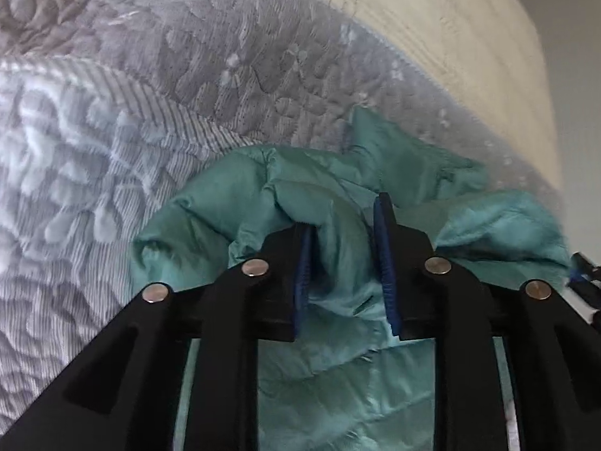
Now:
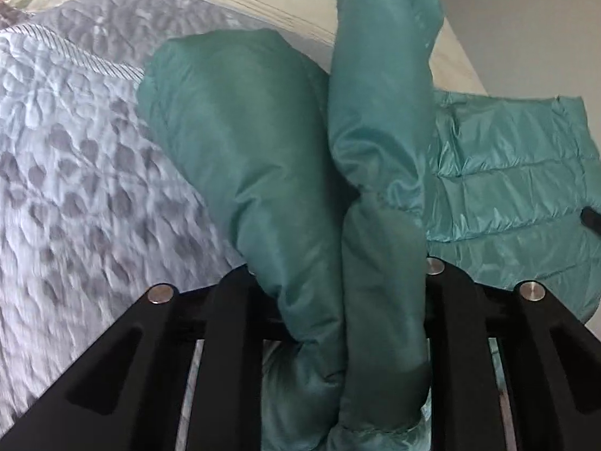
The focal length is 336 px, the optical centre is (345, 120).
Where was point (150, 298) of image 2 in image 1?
on the gripper
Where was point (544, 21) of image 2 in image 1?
out of view
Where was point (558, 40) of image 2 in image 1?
out of view
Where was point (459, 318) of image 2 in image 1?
on the gripper
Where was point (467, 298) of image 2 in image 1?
on the gripper
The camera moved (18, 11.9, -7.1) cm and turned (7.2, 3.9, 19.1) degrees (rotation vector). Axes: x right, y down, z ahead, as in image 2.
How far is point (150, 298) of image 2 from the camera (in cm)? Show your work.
Match in image 1: it moves with the camera, so can't triangulate
Depth by eye ≈ 6.7 cm
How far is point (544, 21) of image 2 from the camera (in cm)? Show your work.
Match in image 1: out of view, so can't triangulate
Depth by eye ≈ 123.6 cm
